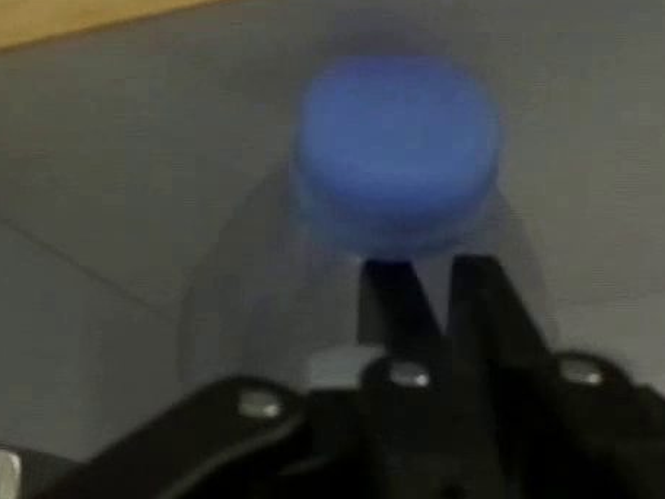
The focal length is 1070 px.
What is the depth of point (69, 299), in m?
0.273
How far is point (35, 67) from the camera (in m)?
0.173
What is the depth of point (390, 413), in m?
0.118
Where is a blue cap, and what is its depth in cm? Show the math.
Location: (400, 123)
Endpoints: (297, 145), (498, 168)
Size in pixels = sqrt((498 - 297)**2 + (168 - 145)**2) = 202 px
Real size ~ 3.4 cm
Distance from the camera = focal length * real size / size in pixels = 1070 * 3.4 / 202 = 18.0 cm
